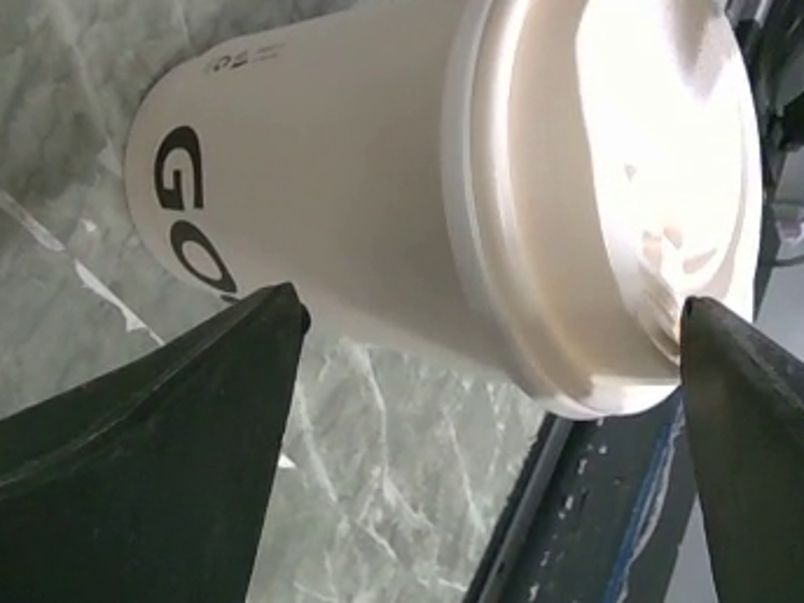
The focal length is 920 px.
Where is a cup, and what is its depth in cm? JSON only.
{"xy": [496, 169], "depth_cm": 13.6}
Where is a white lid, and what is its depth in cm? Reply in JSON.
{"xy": [601, 185], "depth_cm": 14.0}
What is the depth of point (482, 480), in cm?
32.9
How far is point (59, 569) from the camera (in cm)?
7.5
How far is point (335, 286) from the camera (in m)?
0.170
